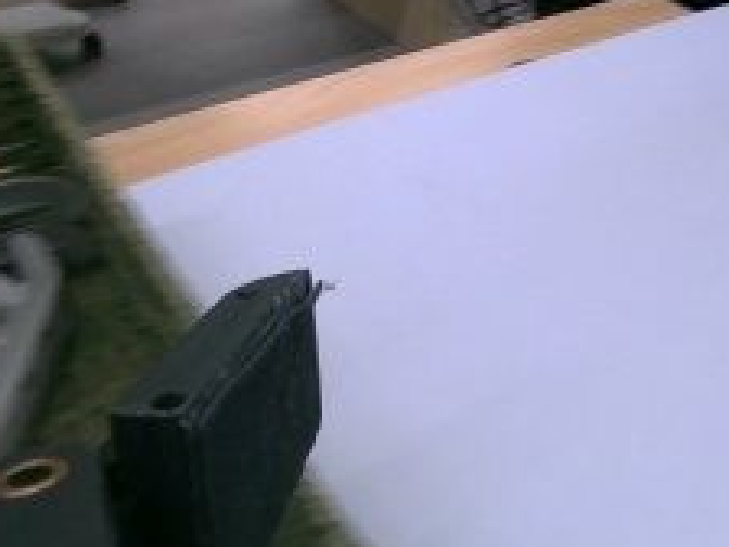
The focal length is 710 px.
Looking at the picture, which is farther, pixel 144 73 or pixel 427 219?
pixel 144 73

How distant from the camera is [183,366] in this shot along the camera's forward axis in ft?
0.26

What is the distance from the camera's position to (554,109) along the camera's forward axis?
514 mm

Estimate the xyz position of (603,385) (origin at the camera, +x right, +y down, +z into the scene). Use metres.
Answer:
(0.113, 0.054, 0.322)

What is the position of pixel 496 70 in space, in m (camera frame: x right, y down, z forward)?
(0.112, -0.172, 0.587)

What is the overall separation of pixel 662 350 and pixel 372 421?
14.9 cm

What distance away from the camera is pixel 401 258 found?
1.288ft

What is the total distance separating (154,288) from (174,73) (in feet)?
5.46

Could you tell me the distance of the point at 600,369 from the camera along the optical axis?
0.33 meters

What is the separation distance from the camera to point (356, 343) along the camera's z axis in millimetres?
348

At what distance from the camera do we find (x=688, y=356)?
0.33m

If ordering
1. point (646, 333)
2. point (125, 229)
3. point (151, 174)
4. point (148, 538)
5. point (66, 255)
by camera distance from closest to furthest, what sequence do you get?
point (148, 538) < point (125, 229) < point (646, 333) < point (66, 255) < point (151, 174)

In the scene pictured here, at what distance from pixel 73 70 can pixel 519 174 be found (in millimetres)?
1579

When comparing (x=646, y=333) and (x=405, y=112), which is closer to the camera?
(x=646, y=333)

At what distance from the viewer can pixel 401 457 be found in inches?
11.81

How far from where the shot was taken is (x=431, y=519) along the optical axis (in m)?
0.28

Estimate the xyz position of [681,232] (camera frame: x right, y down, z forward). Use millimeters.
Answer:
(193, -25, 405)

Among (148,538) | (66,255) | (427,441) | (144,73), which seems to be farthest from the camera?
(144,73)

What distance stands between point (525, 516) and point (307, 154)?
0.916 ft

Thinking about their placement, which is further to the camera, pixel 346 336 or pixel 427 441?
pixel 346 336

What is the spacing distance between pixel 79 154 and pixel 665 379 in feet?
0.87

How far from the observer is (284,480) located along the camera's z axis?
0.298ft

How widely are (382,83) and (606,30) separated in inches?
9.54
